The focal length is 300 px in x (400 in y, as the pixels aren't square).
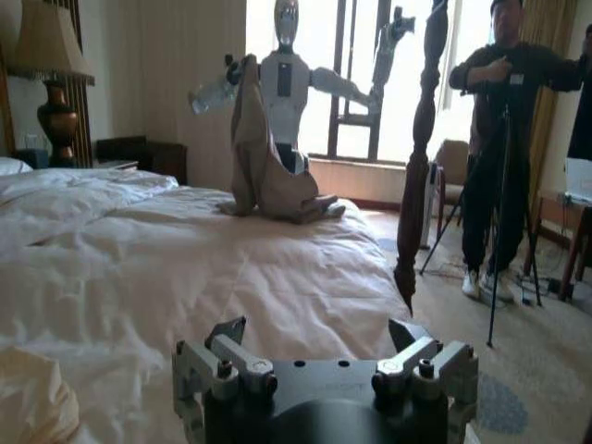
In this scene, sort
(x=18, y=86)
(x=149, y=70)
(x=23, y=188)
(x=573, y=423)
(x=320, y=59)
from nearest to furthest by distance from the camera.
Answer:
(x=23, y=188) < (x=573, y=423) < (x=18, y=86) < (x=149, y=70) < (x=320, y=59)

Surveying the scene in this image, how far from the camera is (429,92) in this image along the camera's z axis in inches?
43.21

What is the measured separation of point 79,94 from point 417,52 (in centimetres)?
401.8

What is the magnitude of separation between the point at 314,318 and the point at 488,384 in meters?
1.25

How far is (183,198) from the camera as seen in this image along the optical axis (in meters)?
1.44

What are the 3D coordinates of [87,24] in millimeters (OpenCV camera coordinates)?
(-1762, -1255, 2476)

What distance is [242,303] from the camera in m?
0.66

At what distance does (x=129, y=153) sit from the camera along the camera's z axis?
256.1cm

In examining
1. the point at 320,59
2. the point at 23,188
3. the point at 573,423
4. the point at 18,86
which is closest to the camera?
the point at 23,188

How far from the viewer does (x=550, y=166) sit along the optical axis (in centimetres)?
360.4

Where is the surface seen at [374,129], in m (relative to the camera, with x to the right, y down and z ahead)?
(1.120, -1.103, 4.535)

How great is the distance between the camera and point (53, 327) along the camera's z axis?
0.58 m

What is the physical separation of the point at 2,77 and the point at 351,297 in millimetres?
2347

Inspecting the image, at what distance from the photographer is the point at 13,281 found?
669 millimetres

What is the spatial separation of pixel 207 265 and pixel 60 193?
0.68 m

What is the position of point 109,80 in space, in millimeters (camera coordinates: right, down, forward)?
(-1765, -1018, 2769)

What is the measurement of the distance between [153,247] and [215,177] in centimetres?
255.9

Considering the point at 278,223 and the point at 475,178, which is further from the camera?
the point at 475,178

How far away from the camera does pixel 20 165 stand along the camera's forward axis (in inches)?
58.52

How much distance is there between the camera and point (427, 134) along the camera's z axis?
111.5cm

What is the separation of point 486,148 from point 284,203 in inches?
67.58

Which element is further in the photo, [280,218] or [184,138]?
[184,138]
